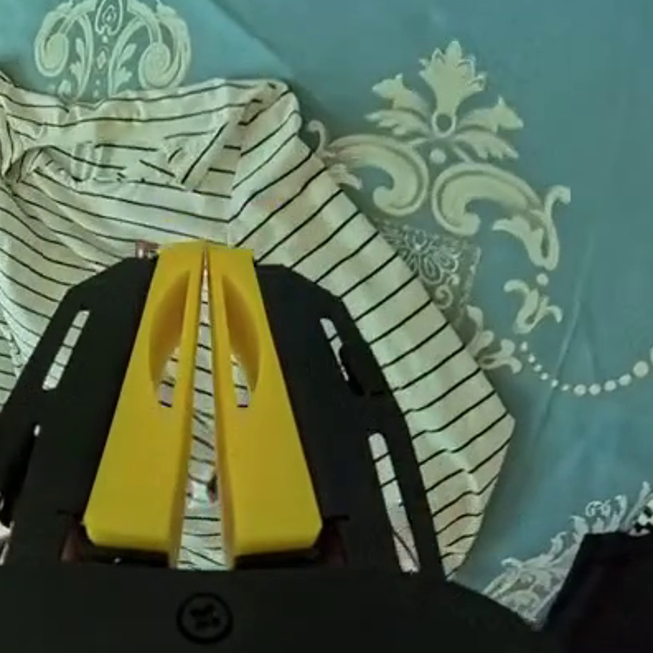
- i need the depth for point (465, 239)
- 38.4 cm
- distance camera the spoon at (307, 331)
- No spoon in view, so I can't say.
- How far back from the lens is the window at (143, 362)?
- I don't see a window.
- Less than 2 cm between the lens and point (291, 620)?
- no
